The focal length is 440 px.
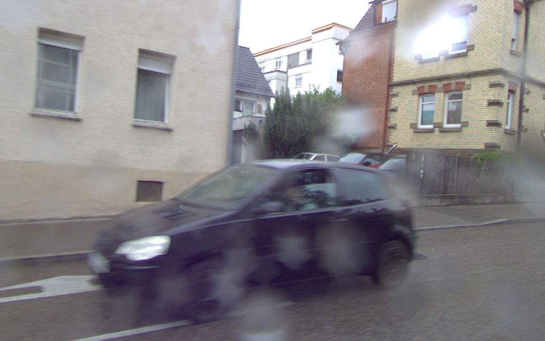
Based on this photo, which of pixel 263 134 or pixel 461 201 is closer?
pixel 461 201

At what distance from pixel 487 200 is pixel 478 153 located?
2.19 meters

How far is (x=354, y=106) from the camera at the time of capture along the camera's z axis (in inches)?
917

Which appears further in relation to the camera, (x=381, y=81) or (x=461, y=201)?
(x=381, y=81)

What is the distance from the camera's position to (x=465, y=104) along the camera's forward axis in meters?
18.5

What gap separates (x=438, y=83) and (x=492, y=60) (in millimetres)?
2284

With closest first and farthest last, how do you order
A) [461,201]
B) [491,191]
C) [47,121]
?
[47,121], [461,201], [491,191]

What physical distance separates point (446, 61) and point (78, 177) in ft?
53.9

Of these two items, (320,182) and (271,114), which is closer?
(320,182)

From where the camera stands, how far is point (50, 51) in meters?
8.04

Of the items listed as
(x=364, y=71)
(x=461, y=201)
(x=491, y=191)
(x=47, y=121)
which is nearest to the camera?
(x=47, y=121)

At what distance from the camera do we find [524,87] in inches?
735

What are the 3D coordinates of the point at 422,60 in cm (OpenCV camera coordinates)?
(670, -478, 2017)

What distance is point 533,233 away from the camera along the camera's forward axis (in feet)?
31.6

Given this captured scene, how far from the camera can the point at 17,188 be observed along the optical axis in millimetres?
7363

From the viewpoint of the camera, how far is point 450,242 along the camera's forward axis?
8.34 m

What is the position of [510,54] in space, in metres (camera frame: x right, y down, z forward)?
(9.52, -4.50, 18.39)

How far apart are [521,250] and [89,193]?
305 inches

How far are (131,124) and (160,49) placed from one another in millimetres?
1676

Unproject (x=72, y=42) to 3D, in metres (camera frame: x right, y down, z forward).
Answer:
(-3.83, -2.35, 7.96)

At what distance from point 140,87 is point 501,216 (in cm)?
959

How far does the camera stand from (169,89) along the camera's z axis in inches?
364

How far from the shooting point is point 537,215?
505 inches
